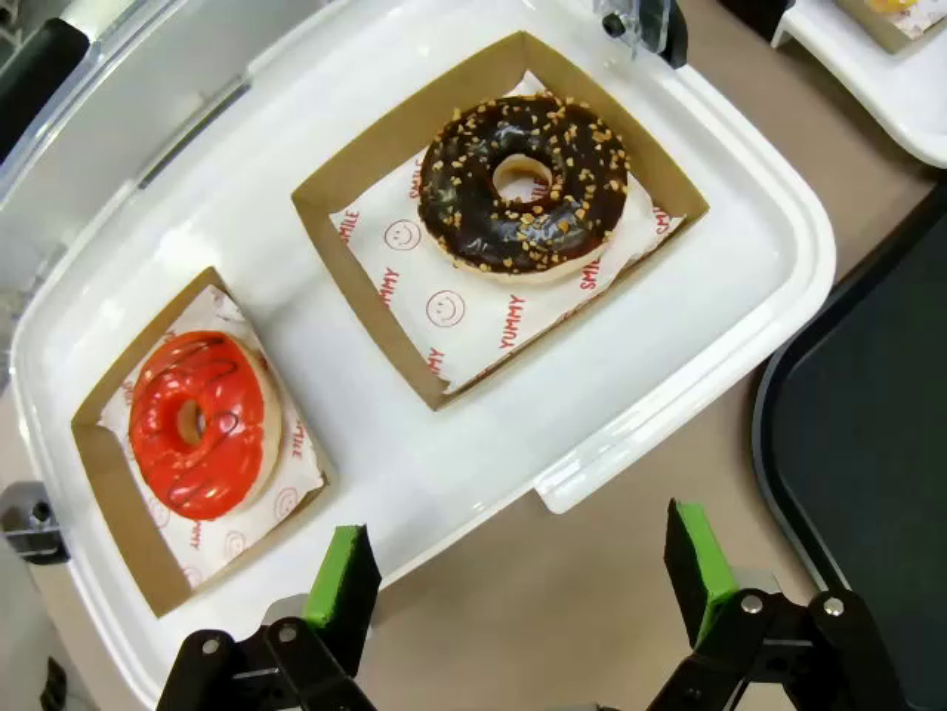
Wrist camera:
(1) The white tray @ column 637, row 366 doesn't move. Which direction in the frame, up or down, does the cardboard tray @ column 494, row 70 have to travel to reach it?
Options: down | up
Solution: down
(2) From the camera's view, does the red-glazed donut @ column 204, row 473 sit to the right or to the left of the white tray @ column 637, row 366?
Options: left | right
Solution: left
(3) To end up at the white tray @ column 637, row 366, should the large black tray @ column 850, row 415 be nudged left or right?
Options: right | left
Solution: left
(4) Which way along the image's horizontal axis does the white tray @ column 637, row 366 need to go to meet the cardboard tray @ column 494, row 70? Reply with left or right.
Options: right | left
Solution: left
